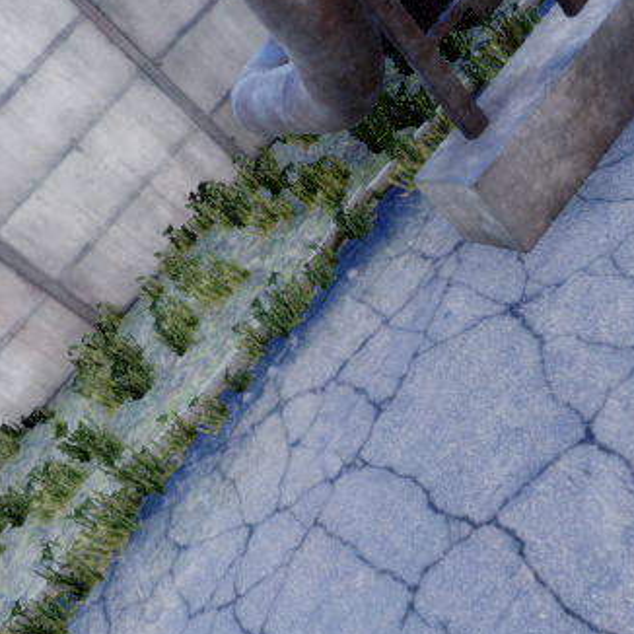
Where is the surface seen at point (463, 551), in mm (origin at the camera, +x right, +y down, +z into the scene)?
(615, 975, 2714)

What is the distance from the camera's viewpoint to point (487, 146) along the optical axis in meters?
3.37

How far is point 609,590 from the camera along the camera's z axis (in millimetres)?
2236

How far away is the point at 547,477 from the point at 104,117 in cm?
689

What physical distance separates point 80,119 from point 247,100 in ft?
10.2

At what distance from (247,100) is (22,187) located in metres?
3.57

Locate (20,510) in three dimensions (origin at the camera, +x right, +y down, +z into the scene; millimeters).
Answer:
(-2932, 1885, 6264)

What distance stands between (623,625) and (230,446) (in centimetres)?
286

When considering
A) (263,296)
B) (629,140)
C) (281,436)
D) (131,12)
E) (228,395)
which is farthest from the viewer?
(131,12)

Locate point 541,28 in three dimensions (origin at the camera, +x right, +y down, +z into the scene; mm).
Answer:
(1403, -1816, 3786)

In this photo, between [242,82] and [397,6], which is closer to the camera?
[397,6]

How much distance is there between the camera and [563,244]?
3405 millimetres

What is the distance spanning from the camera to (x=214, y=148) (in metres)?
8.25

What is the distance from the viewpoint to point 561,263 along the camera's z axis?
3327mm

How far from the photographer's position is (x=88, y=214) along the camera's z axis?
780cm

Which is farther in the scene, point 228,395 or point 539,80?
point 228,395

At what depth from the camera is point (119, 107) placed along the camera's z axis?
25.0 feet

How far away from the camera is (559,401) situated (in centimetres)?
283

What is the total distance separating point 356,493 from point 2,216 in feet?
20.0

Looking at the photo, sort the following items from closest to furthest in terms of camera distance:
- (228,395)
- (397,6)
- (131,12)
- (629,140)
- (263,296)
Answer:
(397,6) → (629,140) → (228,395) → (263,296) → (131,12)

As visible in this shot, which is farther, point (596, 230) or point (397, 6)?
point (596, 230)

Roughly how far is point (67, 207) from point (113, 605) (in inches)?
199

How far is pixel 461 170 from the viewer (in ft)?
11.2
